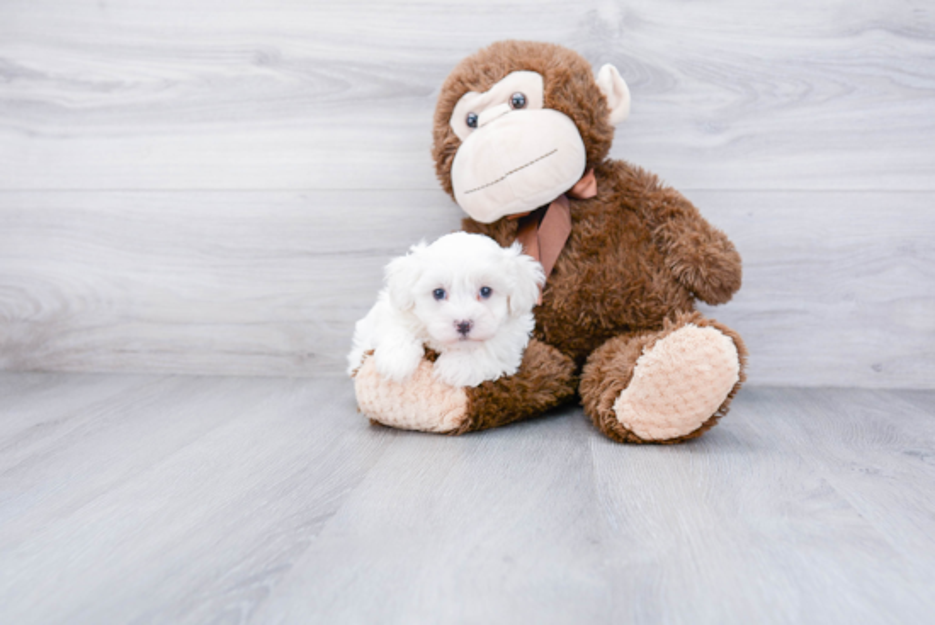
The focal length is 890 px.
the white puppy at column 453, row 311 or the point at column 337, row 219 nearer camera ... white puppy at column 453, row 311
depth order the point at column 704, row 22 vs the point at column 560, row 109 - farther ... point at column 704, row 22
camera depth of the stuffed animal at column 583, row 255 (cm) ... 78.6
depth at the point at column 553, row 279 (cm) ... 79.1
3D dist the stuffed animal at column 583, row 255 to the white puppy at column 453, row 311 (cm) ... 14.8
